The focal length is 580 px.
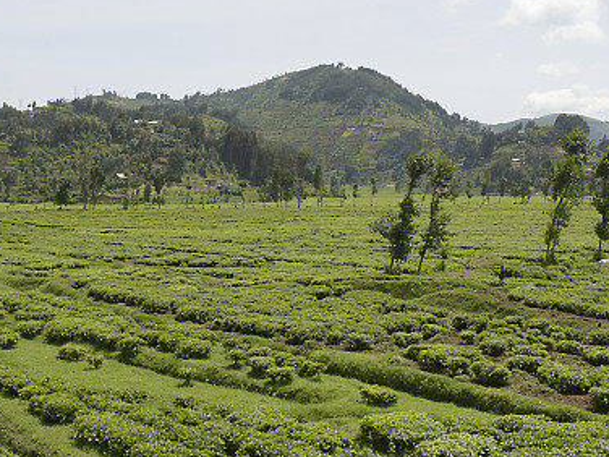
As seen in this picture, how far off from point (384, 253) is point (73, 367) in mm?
51343

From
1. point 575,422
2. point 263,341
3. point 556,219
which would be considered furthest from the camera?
point 556,219

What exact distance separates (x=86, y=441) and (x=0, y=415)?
532 centimetres

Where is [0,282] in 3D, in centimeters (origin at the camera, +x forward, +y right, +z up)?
(5823, -2910, -521)

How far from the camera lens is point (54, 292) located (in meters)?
54.0

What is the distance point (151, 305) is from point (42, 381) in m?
17.2

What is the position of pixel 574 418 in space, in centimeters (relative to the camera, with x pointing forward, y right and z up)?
(2499, 1187, -834)

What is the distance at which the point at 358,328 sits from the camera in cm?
3883

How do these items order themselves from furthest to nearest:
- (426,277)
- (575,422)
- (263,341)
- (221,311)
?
(426,277)
(221,311)
(263,341)
(575,422)

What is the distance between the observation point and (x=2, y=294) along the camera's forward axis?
5036 centimetres

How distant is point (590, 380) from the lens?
28429mm

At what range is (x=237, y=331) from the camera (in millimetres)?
40790

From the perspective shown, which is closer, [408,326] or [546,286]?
[408,326]

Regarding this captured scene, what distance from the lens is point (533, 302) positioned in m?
46.0

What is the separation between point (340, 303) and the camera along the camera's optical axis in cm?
4649

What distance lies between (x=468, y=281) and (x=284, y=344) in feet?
76.8

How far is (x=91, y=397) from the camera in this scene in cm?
2766

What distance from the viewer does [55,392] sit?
2803cm

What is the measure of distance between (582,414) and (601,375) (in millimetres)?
4880

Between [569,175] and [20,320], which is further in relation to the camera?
[569,175]

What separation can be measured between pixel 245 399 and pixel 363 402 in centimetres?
576

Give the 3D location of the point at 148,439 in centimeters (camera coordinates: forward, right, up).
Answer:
(2327, -597, -819)

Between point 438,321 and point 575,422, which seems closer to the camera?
point 575,422
